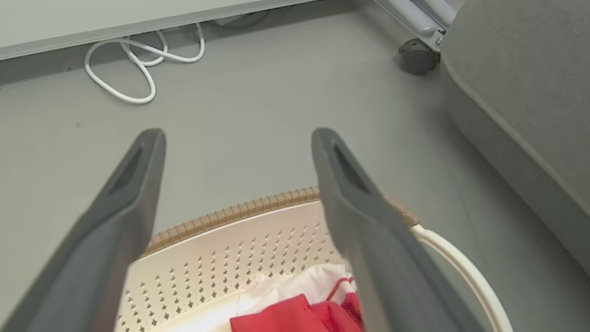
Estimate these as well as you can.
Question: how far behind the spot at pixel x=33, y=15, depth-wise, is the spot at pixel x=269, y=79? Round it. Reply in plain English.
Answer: 18 centimeters.

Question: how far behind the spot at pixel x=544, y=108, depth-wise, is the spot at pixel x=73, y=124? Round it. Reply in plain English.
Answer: 8 centimeters.

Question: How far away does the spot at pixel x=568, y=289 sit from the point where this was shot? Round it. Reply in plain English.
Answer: It's roughly 51 centimeters from the lens.

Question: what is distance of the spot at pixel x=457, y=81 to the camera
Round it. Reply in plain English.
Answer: 51 centimeters or so.

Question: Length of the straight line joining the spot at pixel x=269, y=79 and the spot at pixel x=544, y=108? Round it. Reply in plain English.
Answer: Around 36 centimeters, point to point.

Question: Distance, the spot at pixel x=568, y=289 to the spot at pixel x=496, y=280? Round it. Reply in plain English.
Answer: Around 9 centimeters, point to point.

